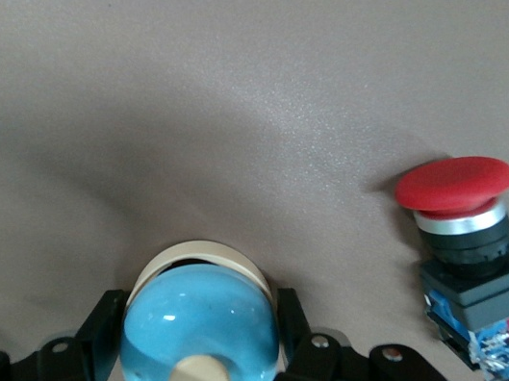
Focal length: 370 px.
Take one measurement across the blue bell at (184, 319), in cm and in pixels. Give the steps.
Real size ≈ 5.5 cm
Endpoints: (123, 319), (276, 319)
Apparent size = 276 − 123 = 153 px
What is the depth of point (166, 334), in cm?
12.2
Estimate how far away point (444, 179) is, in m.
0.130
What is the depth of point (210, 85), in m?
0.145
